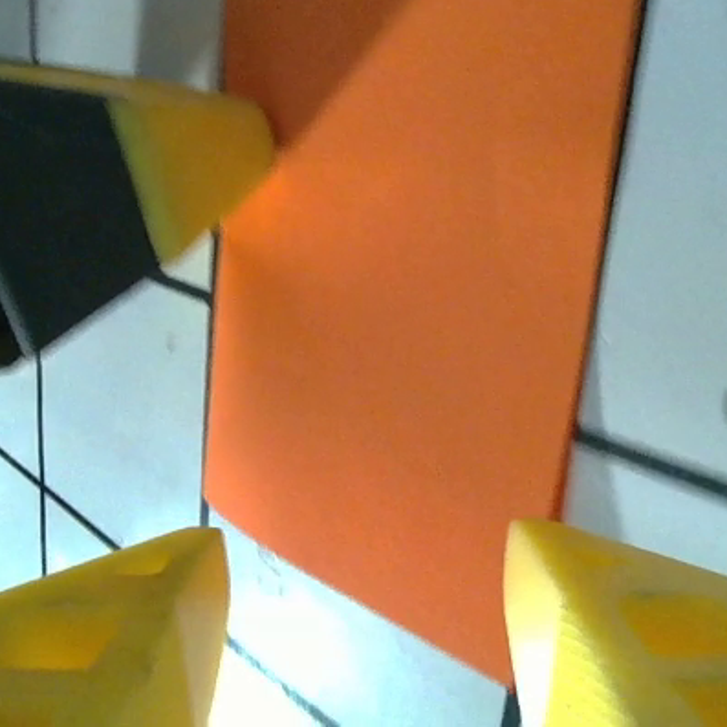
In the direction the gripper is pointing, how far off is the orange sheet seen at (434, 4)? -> 76 millimeters.
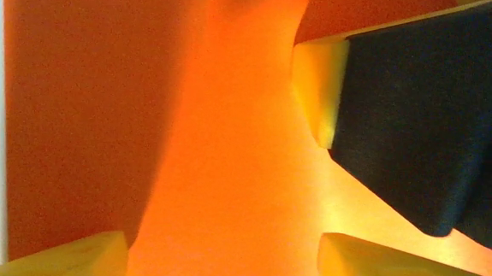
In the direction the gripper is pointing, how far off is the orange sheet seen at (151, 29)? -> 31 millimeters.
